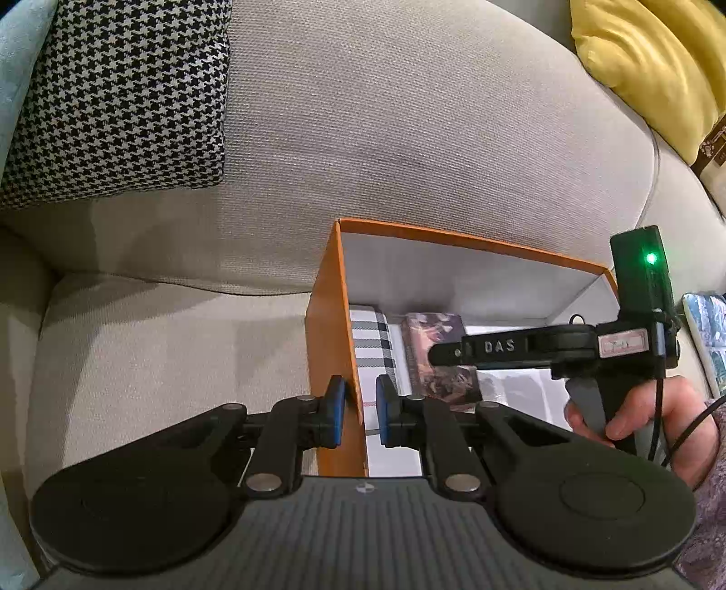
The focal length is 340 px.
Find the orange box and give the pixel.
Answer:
[333,327]

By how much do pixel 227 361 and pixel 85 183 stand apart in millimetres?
165

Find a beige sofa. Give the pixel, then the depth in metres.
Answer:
(363, 136), 0.219 metres

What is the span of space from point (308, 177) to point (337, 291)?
10.4 centimetres

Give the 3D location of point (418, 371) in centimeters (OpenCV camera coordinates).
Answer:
(4.1, 5.1, 24.6)

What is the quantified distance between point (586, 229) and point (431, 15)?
28.6 centimetres

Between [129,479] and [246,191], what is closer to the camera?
[129,479]

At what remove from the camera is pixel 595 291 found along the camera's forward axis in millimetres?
289

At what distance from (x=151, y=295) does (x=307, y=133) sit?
18.4 cm

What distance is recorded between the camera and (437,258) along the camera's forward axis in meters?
0.237

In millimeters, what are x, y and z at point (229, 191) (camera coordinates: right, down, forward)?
(-96, -79, 221)

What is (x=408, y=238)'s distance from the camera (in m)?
0.217

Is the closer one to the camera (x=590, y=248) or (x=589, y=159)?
(x=589, y=159)

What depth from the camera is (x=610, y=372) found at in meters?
0.152

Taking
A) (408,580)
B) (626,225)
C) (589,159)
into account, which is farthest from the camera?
(626,225)

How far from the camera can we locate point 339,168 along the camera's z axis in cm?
23.1

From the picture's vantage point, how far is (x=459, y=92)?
212 mm

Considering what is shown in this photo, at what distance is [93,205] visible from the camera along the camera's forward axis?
0.194 m

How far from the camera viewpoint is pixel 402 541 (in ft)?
0.147
